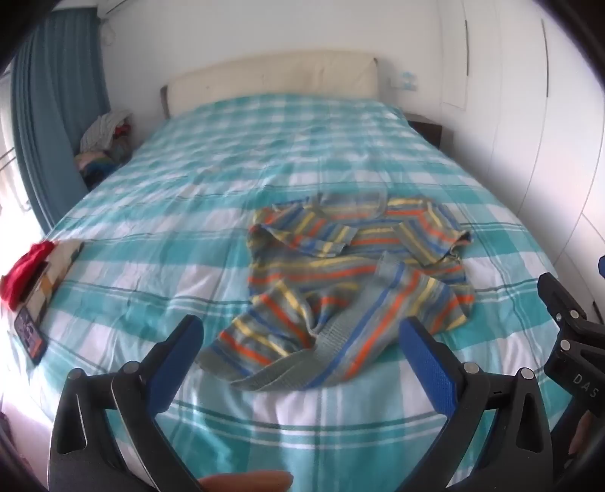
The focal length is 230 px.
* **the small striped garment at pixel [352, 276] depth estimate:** 34.8 centimeters.
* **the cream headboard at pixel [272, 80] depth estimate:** 128.0 centimeters.
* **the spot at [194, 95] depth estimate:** 134.1 centimeters.
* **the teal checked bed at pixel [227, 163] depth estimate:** 78.7 centimeters.
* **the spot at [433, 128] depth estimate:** 129.2 centimeters.
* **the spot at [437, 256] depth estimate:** 35.8 centimeters.
